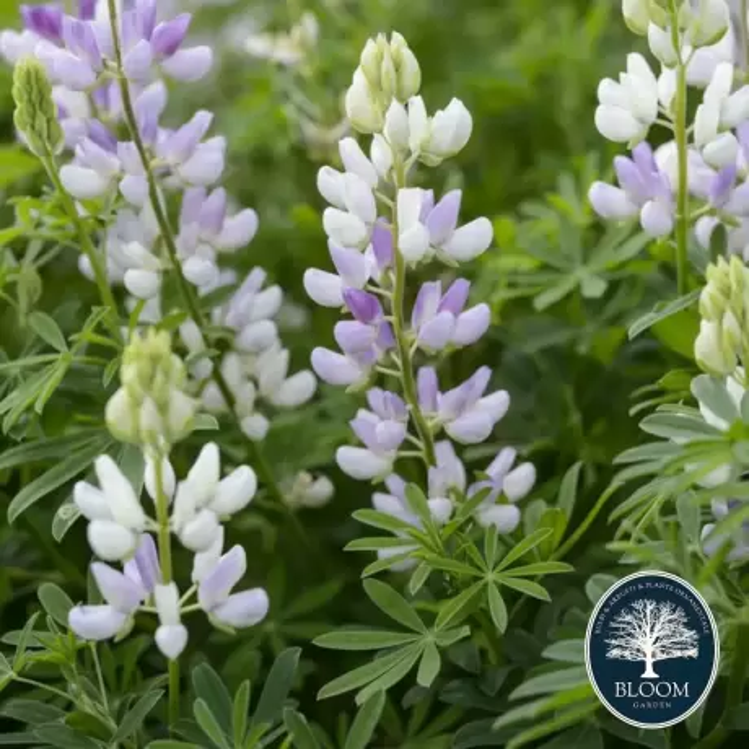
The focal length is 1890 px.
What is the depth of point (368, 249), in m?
0.54
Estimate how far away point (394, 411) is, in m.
0.53
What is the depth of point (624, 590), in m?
0.49
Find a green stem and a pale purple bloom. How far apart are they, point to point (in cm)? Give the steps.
Green stem: pixel (402, 337), depth ≈ 53.0 cm
Pale purple bloom: pixel (118, 593), depth ≈ 47.6 cm
Offset across the image ≈ 9.7 cm
Depth offset = 53.0 - 47.6 = 5.4 cm
Straight-line distance = √(offset across the image² + depth offset²) = √(9.7² + 5.4²) = 11.1 cm
